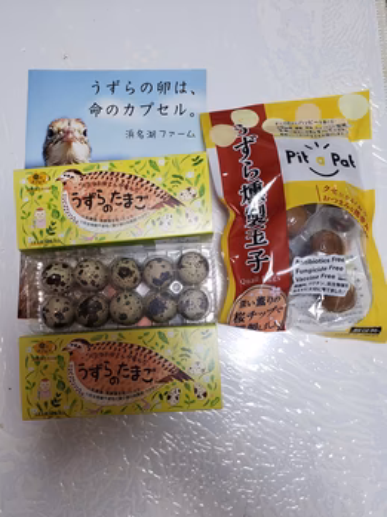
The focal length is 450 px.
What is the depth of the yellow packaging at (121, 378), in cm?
34.3
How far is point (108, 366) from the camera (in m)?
0.325
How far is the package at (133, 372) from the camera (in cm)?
34.3
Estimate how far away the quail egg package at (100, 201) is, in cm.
35.0
